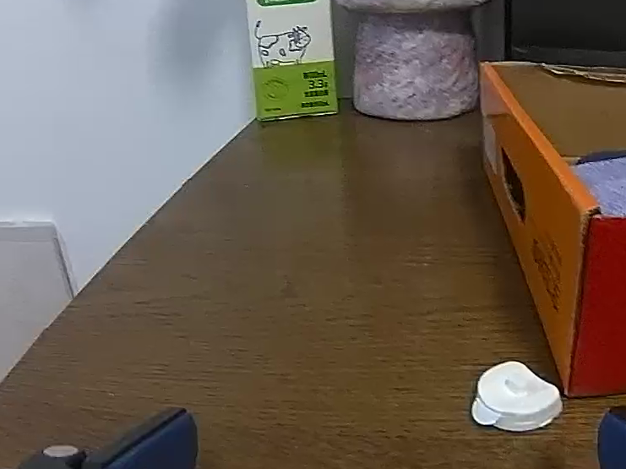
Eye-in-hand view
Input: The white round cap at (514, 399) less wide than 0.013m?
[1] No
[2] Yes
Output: [1] No
